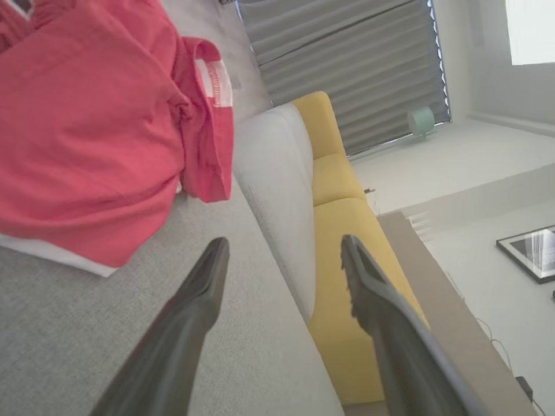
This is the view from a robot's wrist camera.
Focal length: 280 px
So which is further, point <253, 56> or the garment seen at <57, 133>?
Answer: point <253, 56>
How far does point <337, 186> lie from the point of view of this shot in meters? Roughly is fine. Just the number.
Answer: 1.9
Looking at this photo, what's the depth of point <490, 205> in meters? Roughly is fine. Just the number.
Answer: 1.9
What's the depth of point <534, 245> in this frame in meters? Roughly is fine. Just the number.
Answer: 1.5
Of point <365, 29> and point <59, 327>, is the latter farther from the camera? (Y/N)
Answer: N.
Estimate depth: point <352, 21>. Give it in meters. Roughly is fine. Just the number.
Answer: 3.1
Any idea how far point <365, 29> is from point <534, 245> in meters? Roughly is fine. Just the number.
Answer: 2.8
